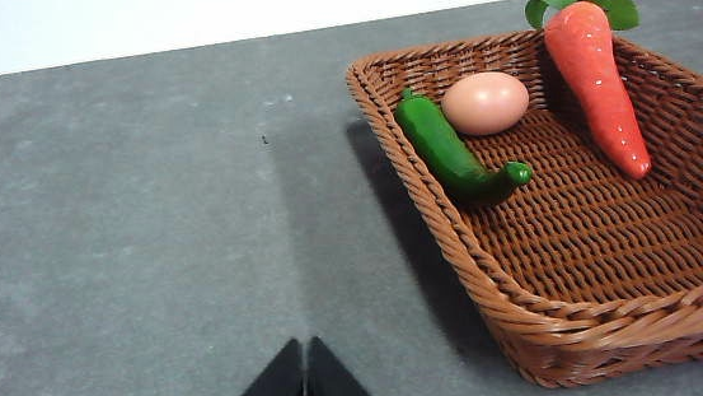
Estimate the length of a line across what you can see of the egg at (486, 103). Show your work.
Actual size: about 4.6 cm
Edges: (476, 74), (496, 133)
Size in the image = sqrt((496 - 476)^2 + (133 - 74)^2) = 62 px
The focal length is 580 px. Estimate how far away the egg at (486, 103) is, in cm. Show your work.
Depth = focal length * actual size / size in the image = 580 * 4.6 / 62 = 43.0 cm
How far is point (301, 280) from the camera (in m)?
0.339
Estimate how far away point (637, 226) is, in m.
0.327
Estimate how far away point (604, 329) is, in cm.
19.6
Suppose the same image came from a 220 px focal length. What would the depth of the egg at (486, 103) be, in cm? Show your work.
Depth = focal length * actual size / size in the image = 220 * 4.6 / 62 = 16.3 cm
